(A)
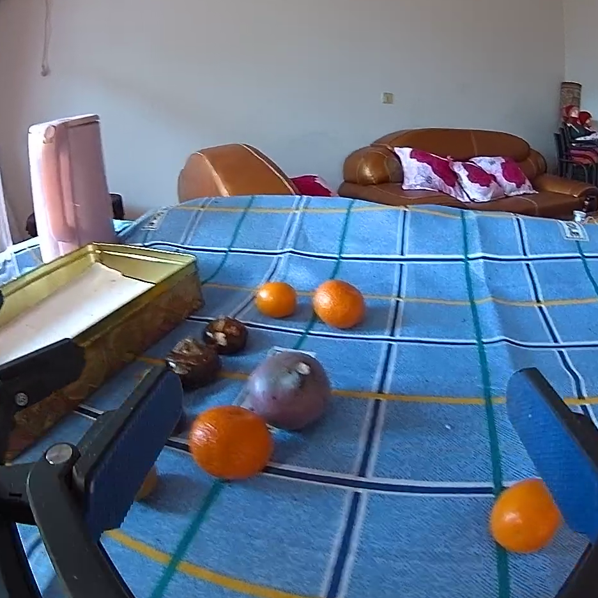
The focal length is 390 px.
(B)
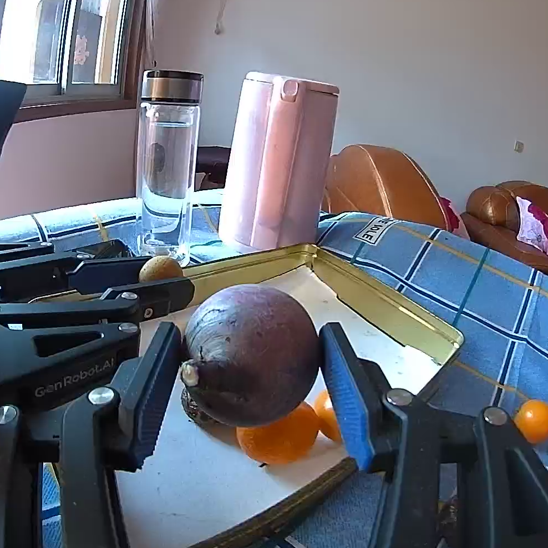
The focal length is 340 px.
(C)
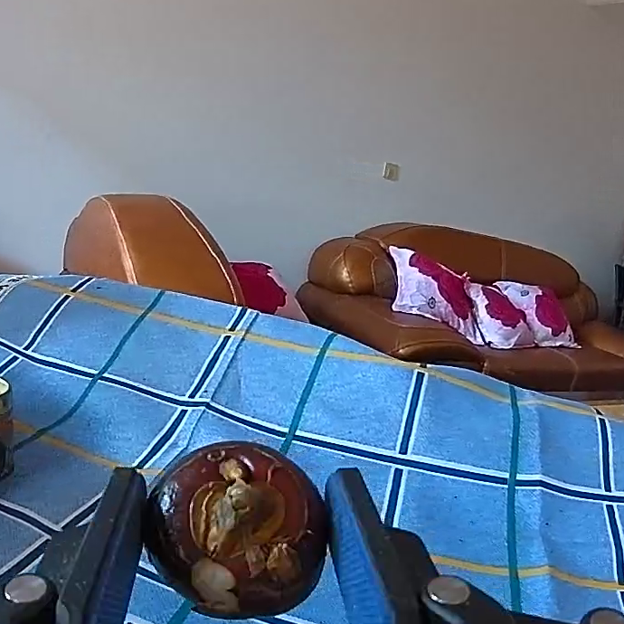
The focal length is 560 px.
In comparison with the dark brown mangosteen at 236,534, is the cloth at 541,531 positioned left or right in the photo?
right
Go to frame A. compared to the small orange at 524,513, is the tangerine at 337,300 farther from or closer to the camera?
farther
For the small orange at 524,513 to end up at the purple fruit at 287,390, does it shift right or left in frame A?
left
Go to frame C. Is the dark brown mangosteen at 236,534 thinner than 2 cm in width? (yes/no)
no
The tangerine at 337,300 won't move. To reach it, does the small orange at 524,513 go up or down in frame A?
up
